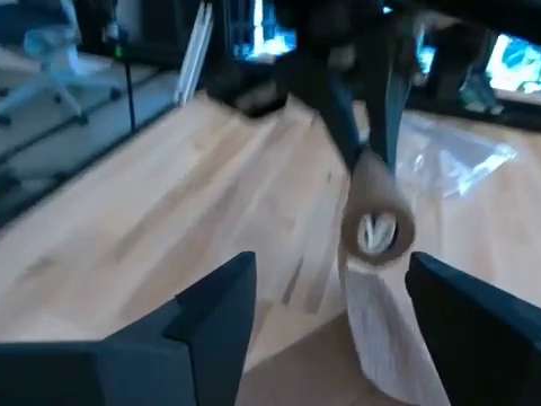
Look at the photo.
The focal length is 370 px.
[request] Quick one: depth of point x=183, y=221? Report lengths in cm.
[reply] 33.8 cm
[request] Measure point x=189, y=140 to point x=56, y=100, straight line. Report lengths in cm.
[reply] 229.1 cm
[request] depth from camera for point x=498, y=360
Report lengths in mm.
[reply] 62 mm
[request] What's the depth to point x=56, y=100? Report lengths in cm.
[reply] 233.1 cm
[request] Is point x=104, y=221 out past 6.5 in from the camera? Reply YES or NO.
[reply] YES
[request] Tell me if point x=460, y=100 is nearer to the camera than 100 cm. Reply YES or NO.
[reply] YES
